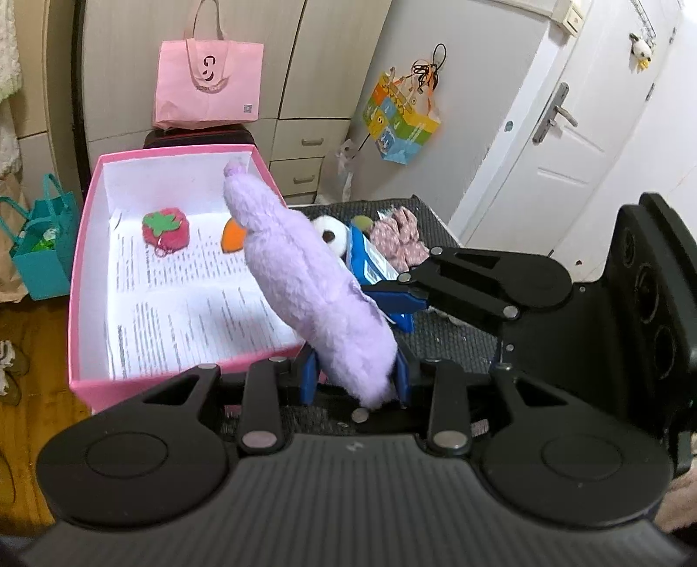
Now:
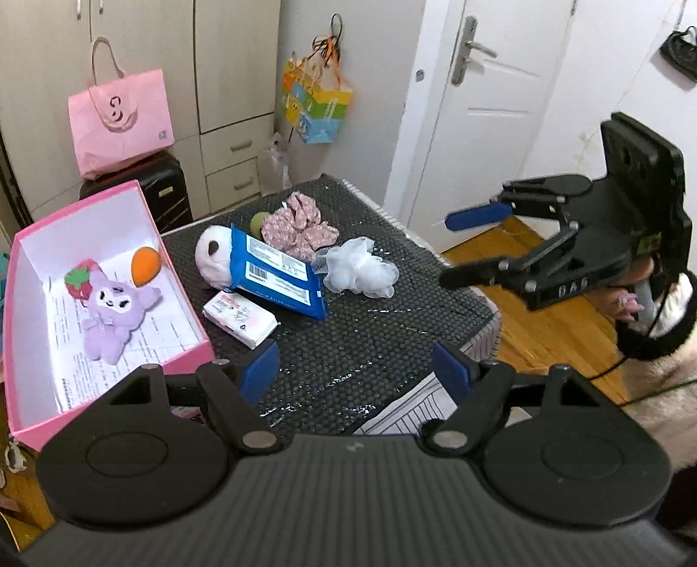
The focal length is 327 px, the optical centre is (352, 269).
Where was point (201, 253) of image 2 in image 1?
[314, 238]
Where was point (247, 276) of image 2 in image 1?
[365, 274]
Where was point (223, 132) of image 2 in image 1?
[299, 124]
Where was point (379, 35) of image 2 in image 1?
[480, 76]
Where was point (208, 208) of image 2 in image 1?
hidden
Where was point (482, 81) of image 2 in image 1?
[557, 145]
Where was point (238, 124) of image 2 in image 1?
[316, 120]
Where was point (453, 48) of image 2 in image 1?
[542, 108]
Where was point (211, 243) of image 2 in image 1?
[326, 232]
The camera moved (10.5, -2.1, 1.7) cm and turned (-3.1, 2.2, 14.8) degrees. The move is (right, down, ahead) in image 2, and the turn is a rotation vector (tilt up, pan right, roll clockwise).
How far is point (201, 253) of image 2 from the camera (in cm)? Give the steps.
Match in image 1: (314, 238)
Lens distortion: too large to triangulate
Depth: about 35.1 cm
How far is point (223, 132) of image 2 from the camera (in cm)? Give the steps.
Match in image 1: (299, 124)
Lens distortion: too large to triangulate
Depth: about 110.5 cm
